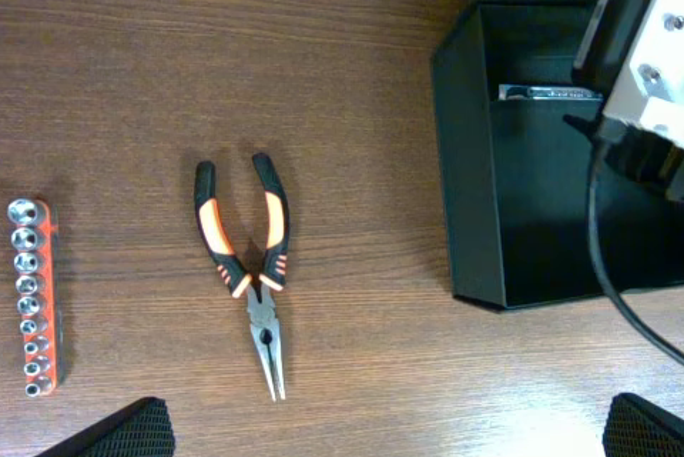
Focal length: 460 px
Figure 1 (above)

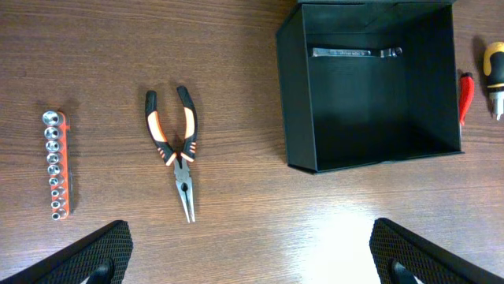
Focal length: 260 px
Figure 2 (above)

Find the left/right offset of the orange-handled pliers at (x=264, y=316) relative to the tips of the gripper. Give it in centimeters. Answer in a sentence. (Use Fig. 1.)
The lateral move that lines the hand up with the orange-handled pliers at (x=264, y=316) is 8.4 centimetres to the left.
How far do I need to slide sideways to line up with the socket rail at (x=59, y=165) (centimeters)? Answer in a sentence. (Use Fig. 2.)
Seen from the wrist camera, the socket rail at (x=59, y=165) is offset from the fingertips by 21.3 centimetres to the left.
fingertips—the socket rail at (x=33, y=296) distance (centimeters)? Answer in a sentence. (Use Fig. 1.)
Measured from the fingertips, the socket rail at (x=33, y=296) is 28.1 centimetres away.
